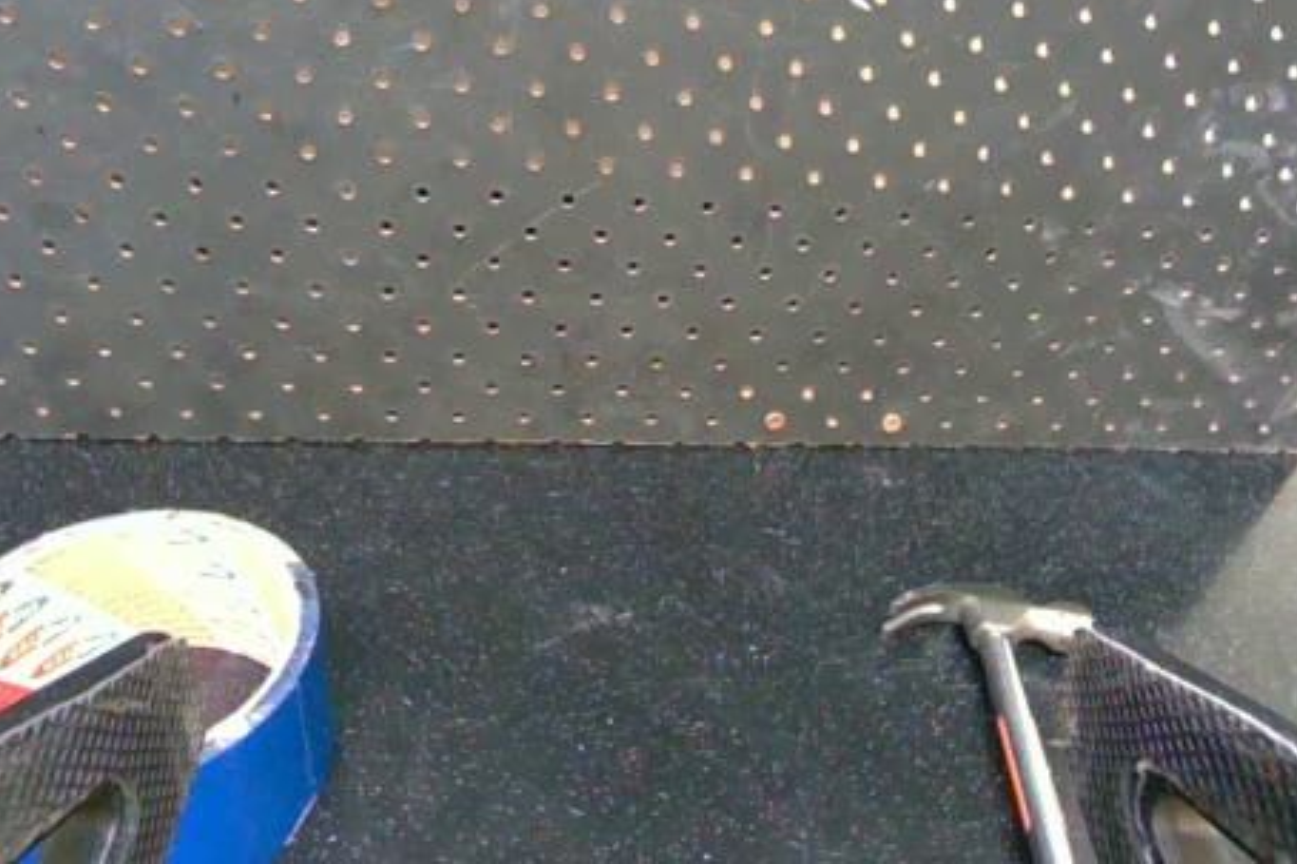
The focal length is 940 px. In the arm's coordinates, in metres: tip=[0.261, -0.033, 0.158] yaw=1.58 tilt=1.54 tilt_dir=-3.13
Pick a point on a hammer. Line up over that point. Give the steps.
Hammer: at (1007, 665)
Spot straight below the gripper: below the picture
Gap right in the picture ≈ 0.127 m
Gap up in the picture ≈ 0.132 m
Picture right, in the arm's axes = (cos(yaw), sin(yaw)) = (cos(1.58), sin(1.58)) = (-0.009, 1.000)
Picture up, in the arm's axes = (-sin(yaw), cos(yaw)) = (-1.000, -0.009)
Move = gap right × picture right + gap up × picture up = 0.127 × (-0.009, 1.000) + 0.132 × (-1.000, -0.009) = (-0.133, 0.126) m
Target = tip + move = (0.261, -0.033) + (-0.133, 0.126) = (0.128, 0.093) m
Distance to move = √((-0.133)² + 0.126²) = 0.183 m
Already lined up (within 0.02 m)? 0.183 ≥ 0.02, so no
